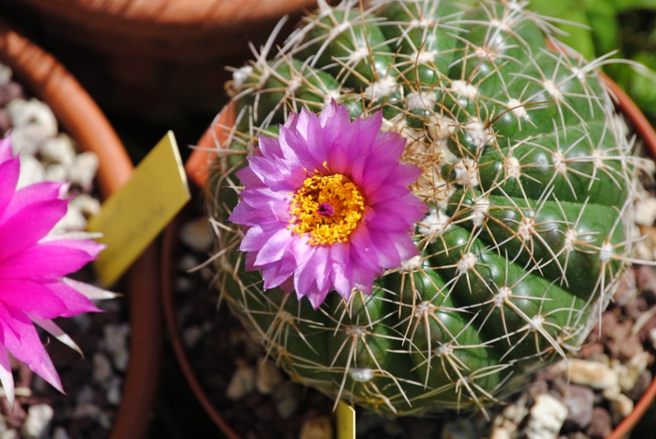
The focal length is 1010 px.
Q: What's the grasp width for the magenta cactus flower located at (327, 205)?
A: 45 mm
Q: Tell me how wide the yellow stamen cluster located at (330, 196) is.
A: 18 mm
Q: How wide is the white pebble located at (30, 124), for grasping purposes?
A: 13 mm
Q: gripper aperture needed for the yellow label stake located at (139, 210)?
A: 17 mm
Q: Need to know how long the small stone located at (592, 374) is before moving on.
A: 17 mm
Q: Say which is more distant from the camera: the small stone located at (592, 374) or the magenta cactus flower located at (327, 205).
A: the small stone
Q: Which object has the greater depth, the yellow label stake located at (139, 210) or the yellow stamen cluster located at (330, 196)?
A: the yellow label stake
